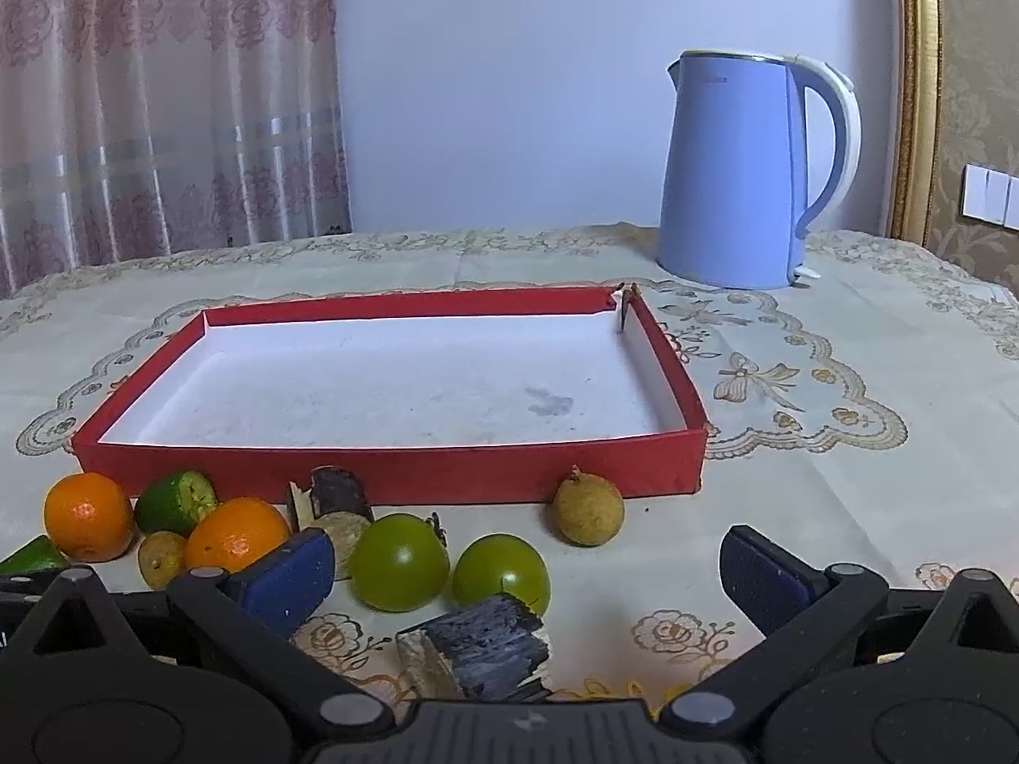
(1) To have a horizontal scan of the image reach the green tomato @ (397, 566) only after the small yellow fruit @ (589, 508), should it begin at the left or right edge?
Solution: Right
(2) Reading the photo row by row from the bottom, which of the blue kettle or the green tomato @ (397, 566) would you reach first?
Solution: The green tomato
(3) Suppose a toss meant for the green tomato @ (397, 566) hit the blue kettle instead. Did it go wide to the left or right of the target, as seen by the camera?
Solution: Right
(4) If this picture were projected onto a screen, which side would the blue kettle be on for the audience in front: left or right?
Solution: Right
(5) Does reaching the blue kettle with the camera take a longer move than reaching the green tomato @ (397, 566)?
Solution: Yes
(6) If a printer prints this photo starting from its top edge, which of the green tomato @ (397, 566) or the blue kettle gets printed first?
Solution: The blue kettle
